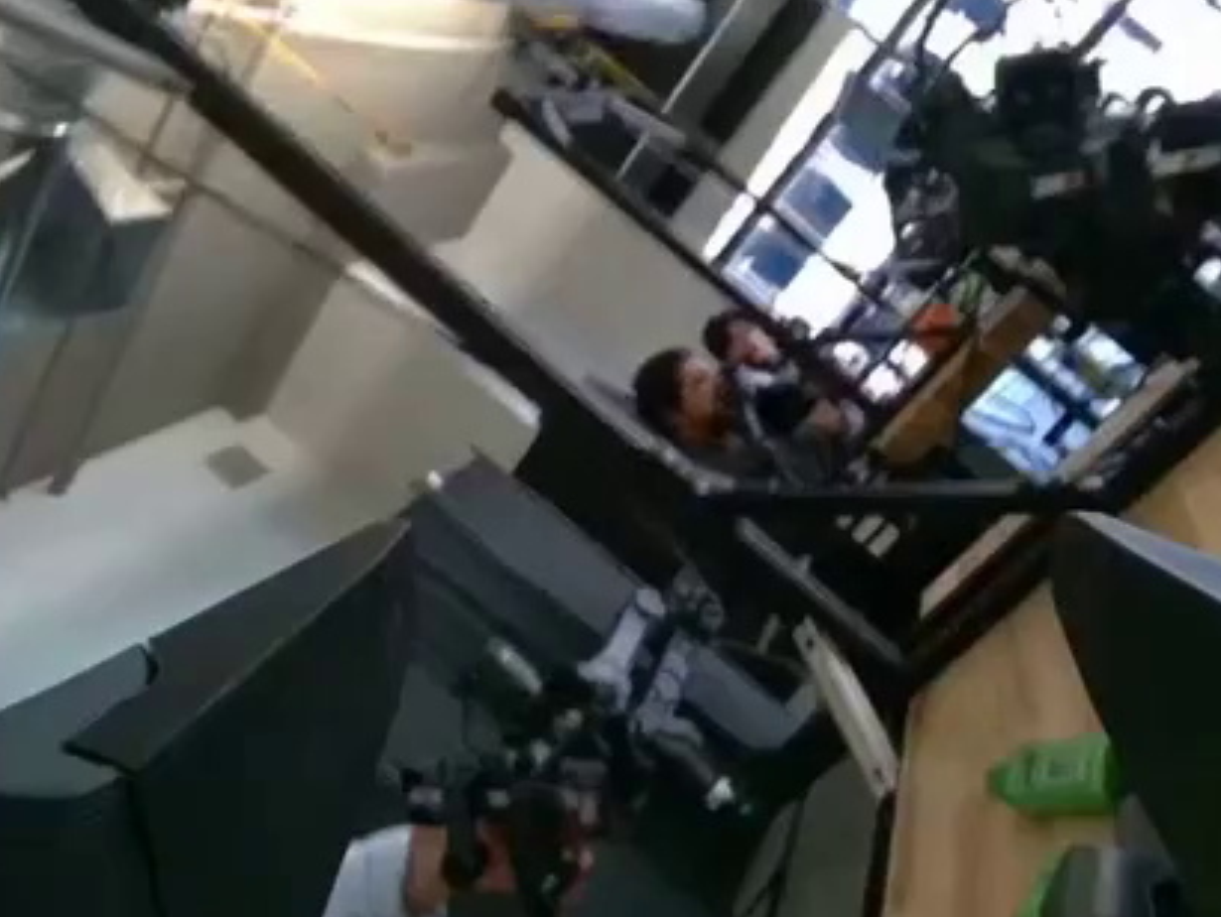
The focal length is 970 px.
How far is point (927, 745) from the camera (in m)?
0.703
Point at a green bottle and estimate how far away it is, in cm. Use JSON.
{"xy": [1052, 781], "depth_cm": 49.8}
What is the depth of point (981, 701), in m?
0.683
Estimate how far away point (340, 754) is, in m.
0.086
